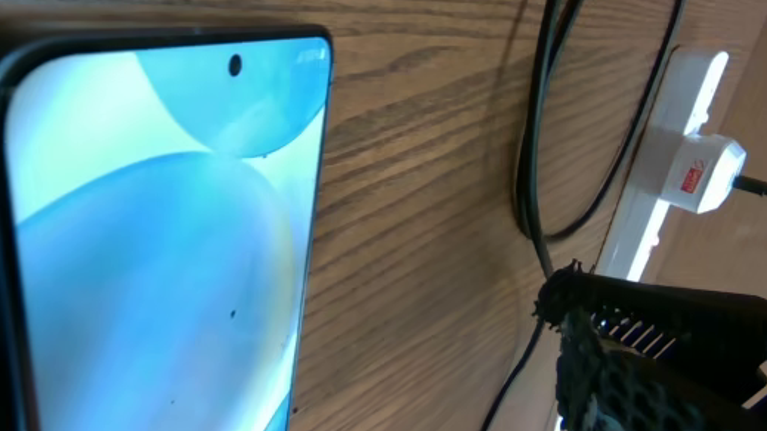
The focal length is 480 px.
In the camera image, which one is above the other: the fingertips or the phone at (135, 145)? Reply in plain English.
In the camera image, the phone at (135, 145) is above the fingertips.
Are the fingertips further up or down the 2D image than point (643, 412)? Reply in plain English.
The fingertips are further up in the 2D image.
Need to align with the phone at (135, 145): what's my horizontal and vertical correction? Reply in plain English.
Translate 3 centimetres left and 4 centimetres up.
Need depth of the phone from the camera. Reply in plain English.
It's roughly 7 centimetres from the lens.
